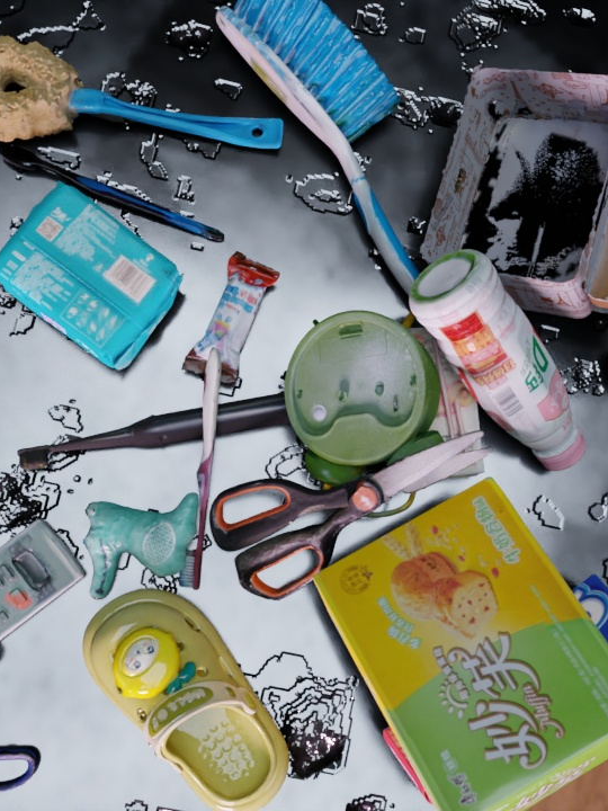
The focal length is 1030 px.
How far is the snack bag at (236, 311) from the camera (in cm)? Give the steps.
Edge pixels: (246, 256), (197, 375)
Real size across the line of sight ≈ 10.2 cm
Size in the image = √((246 − 197)² + (375 − 256)²) = 129 px
Distance from the camera = focal length × real size ÷ size in the image = 1030 × 10.2 ÷ 129 = 81.4 cm
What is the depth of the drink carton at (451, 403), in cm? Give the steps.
Edge pixels: (423, 328), (456, 477)
Real size across the line of sight ≈ 12.2 cm
Size in the image = √((456 − 423)² + (477 − 328)²) = 153 px
Distance from the camera = focal length × real size ÷ size in the image = 1030 × 12.2 ÷ 153 = 82.1 cm
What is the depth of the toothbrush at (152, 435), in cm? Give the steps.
Edge pixels: (19, 456), (286, 408)
Real size across the line of sight ≈ 21.0 cm
Size in the image = √((286 − 19)² + (456 − 408)²) = 271 px
Distance from the camera = focal length × real size ÷ size in the image = 1030 × 21.0 ÷ 271 = 79.8 cm
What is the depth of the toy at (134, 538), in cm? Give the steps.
Edge pixels: (84, 538), (195, 538)
Real size across the line of sight ≈ 8.4 cm
Size in the image = 195 − 84 = 111 px
Distance from the camera = focal length × real size ÷ size in the image = 1030 × 8.4 ÷ 111 = 77.9 cm
